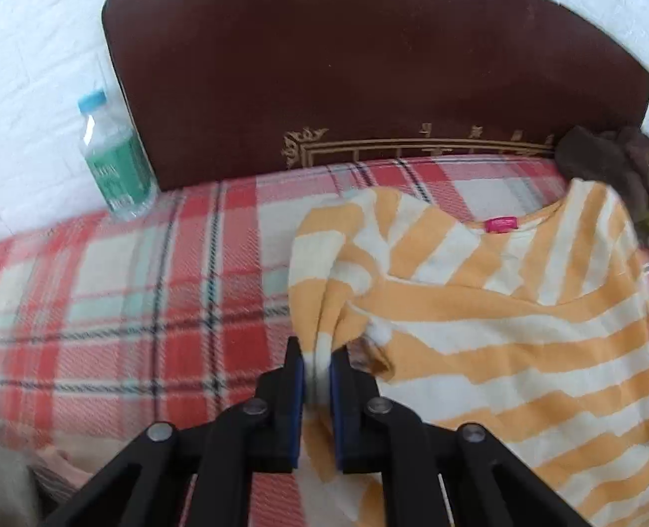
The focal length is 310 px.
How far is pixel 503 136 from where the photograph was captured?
0.33 m

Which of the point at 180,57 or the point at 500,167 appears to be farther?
the point at 500,167

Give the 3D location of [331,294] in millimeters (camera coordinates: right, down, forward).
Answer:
(3, 14, 142)

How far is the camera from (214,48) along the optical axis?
21.1 centimetres

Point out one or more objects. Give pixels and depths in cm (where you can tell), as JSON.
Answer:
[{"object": "red plaid cover", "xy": [102, 316], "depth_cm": 21.6}, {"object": "orange-and-white striped sweater", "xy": [501, 316], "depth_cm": 19.4}, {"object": "water bottle", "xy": [115, 162]}, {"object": "dark headboard", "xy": [377, 67], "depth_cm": 25.3}]

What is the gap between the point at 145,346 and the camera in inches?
7.90

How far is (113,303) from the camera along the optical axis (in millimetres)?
225

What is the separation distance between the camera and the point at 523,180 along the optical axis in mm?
304

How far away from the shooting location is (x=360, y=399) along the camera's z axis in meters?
0.09

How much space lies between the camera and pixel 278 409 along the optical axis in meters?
0.08

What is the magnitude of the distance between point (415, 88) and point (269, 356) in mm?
291

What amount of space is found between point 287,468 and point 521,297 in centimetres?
22.2

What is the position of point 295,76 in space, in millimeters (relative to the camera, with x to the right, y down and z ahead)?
(-26, -177, 250)

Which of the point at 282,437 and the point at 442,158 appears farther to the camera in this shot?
the point at 442,158

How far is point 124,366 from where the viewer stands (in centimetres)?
19.0

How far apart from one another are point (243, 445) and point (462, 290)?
188 millimetres

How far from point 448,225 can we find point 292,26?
0.22m

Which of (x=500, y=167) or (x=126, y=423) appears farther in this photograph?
(x=500, y=167)
